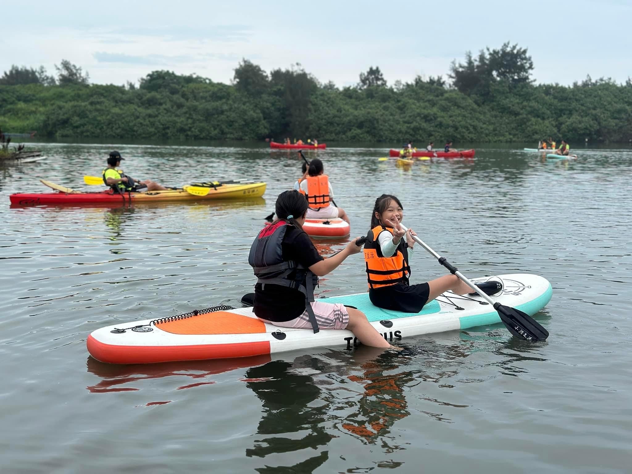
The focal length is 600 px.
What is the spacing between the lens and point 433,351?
16.9ft

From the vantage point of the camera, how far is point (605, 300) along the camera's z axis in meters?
6.57

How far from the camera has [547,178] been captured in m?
21.6

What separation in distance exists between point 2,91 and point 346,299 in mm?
68566

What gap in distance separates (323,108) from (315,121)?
2041mm

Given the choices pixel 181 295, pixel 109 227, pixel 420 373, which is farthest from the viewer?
pixel 109 227

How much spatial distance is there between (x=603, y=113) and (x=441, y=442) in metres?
67.0

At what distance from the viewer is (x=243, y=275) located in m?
7.59

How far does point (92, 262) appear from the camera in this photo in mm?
8070

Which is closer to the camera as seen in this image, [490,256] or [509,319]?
[509,319]

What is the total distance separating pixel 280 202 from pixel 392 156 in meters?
29.0

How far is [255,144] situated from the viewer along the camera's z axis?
50750 mm

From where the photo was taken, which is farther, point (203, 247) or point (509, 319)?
point (203, 247)

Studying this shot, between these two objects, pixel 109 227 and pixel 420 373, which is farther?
pixel 109 227

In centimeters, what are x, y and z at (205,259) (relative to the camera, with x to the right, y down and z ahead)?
(-155, 31, 845)

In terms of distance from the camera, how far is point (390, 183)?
1972cm

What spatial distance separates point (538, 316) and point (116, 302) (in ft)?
14.2

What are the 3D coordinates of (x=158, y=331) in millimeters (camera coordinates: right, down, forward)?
(-1267, 765, 4875)

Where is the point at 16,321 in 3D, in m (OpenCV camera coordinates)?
(-2.80, 0.79, 5.66)

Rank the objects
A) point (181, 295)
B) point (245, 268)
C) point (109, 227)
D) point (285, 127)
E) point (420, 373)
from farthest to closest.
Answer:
1. point (285, 127)
2. point (109, 227)
3. point (245, 268)
4. point (181, 295)
5. point (420, 373)

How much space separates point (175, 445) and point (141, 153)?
3290 centimetres

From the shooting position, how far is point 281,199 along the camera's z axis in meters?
4.59

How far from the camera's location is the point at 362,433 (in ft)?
12.3
